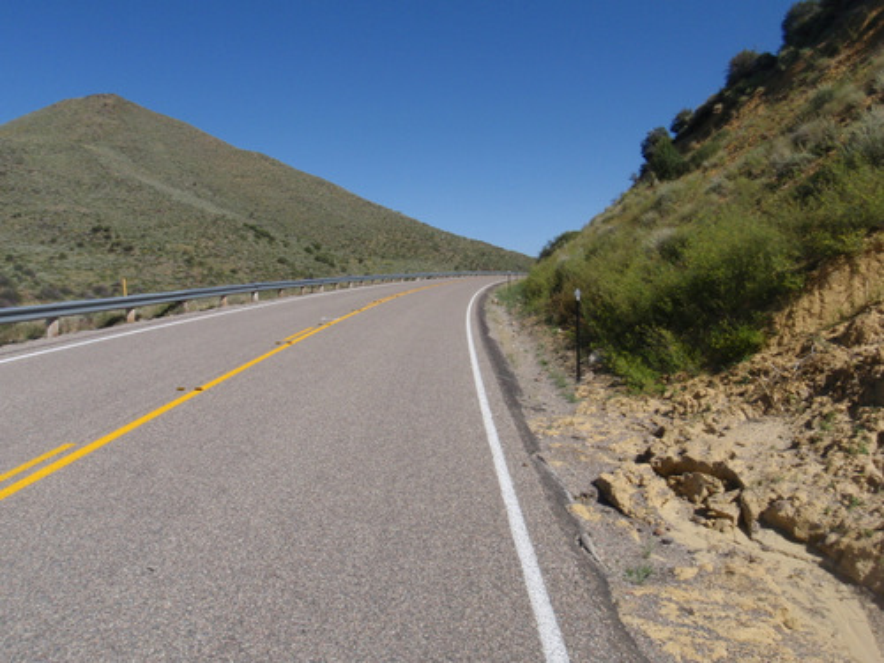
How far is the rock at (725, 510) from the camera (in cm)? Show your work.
Edge pixels: (706, 508), (740, 508)
Physical size ≈ 27.2 cm
Apparent size = 740 - 706 = 34 px
Focal length ≈ 640 px
Distance from the camera = focal length * physical size / apparent size = 640 * 27.2 / 34 = 512.0 cm
